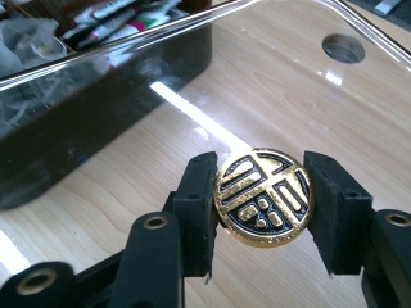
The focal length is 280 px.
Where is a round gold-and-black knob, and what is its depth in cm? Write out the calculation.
Position in the image: (261, 195)
Edge pixels: (263, 148), (263, 244)
Apparent size = 244 - 148 = 96 px
Physical size ~ 3.1 cm
Distance from the camera = focal length * physical size / apparent size = 280 * 3.1 / 96 = 9.0 cm
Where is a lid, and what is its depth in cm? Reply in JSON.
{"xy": [377, 115], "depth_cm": 26.6}
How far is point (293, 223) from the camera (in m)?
0.08
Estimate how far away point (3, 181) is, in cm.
17.4
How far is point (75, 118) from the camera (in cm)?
18.8
